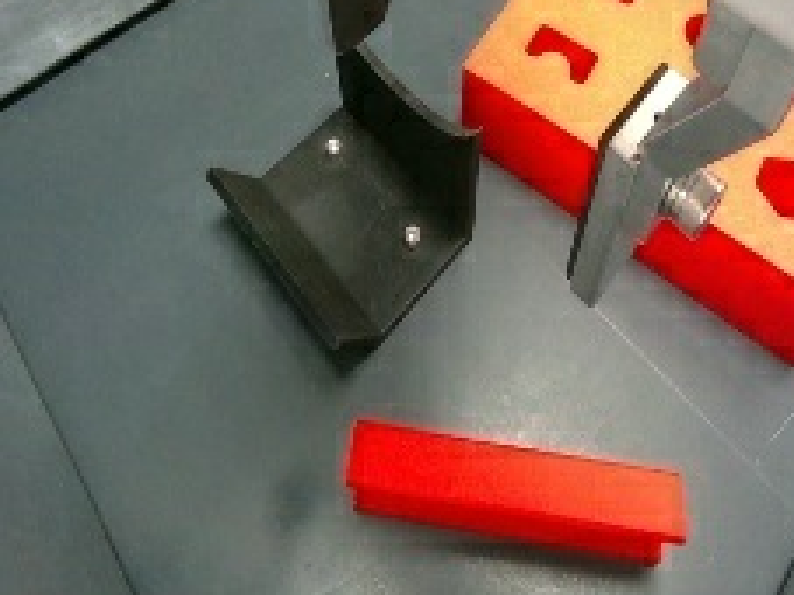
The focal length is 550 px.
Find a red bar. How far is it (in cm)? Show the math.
Location: (582, 502)
Opposite edges: (351, 465), (683, 520)
Size in the image = √((683 − 351)² + (520 − 465)²) = 337 px
True size ≈ 14.6 cm
Depth = focal length × true size / size in the image = 550 × 14.6 / 337 = 23.8 cm
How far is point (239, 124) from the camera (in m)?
0.382
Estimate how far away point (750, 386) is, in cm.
30.2
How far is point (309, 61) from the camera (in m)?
0.410
